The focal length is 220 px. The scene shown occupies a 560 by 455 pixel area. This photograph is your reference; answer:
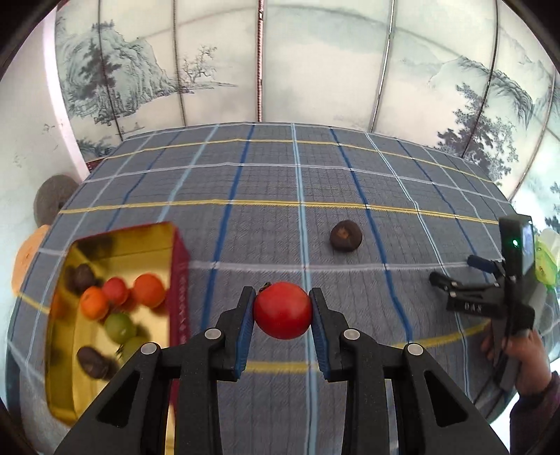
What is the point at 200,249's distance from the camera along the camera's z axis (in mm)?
256

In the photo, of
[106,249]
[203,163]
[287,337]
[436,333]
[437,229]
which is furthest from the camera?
[203,163]

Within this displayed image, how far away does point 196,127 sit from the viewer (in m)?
0.524

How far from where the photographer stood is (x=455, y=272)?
240 mm

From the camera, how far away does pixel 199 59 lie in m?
0.681

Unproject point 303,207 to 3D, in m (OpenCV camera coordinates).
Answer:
(0.033, -0.043, 0.310)

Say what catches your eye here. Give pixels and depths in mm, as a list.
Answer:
- box (180, 277): 199 mm
- plaid cloth (350, 182): 358 mm

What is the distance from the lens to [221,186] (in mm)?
337

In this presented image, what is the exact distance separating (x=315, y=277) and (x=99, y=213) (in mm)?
393

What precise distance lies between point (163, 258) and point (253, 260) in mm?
115

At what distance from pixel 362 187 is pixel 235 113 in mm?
767

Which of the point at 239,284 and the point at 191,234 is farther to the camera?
the point at 191,234

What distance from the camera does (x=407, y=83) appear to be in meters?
0.602

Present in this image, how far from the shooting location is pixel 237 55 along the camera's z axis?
2.071ft

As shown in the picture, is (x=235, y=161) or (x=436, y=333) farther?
(x=235, y=161)

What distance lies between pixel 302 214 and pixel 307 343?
0.175m

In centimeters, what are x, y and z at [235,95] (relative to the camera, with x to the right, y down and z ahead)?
(-19.7, -61.8, 78.1)

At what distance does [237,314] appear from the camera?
0.289 feet
